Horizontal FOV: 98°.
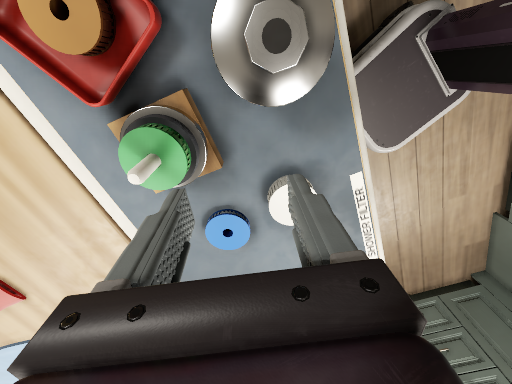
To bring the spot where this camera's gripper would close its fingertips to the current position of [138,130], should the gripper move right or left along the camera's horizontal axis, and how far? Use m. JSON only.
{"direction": "left", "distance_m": 0.081}

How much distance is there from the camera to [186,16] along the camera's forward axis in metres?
0.19

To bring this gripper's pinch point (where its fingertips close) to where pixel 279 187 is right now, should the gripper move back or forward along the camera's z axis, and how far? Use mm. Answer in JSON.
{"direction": "forward", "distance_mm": 89}

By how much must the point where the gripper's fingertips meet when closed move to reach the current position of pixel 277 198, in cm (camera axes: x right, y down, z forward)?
(3.5, 0.2, 9.4)

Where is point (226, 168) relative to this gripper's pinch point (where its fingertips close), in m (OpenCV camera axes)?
(-0.022, -0.031, 0.099)

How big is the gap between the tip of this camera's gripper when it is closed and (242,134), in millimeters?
104

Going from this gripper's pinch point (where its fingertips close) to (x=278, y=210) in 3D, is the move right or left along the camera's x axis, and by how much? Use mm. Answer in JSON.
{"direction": "right", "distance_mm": 37}

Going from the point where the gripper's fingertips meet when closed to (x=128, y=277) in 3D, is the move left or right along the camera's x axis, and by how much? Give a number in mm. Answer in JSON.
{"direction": "left", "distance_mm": 35}

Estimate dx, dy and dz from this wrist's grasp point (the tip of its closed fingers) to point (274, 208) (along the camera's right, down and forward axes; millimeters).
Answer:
(32, 13, 100)

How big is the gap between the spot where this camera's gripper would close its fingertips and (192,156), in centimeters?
7.9

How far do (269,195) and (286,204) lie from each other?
22mm

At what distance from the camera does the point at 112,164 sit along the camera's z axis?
24.6 centimetres

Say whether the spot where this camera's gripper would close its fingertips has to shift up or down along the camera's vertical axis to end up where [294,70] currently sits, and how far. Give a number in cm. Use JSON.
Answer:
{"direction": "up", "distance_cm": 8.3}

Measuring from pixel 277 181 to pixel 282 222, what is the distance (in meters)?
0.05

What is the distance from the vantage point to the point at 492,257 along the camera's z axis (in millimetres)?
1551

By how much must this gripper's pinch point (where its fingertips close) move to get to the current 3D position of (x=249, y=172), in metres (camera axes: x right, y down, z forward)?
(0.004, -0.027, 0.102)

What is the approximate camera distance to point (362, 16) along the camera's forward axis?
0.92 metres

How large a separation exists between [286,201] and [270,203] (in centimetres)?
1.8

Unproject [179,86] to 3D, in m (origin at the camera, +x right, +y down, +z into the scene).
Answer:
(-0.072, -0.099, 0.211)

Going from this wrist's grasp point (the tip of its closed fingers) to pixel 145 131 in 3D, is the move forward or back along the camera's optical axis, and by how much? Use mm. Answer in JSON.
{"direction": "forward", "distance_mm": 24}
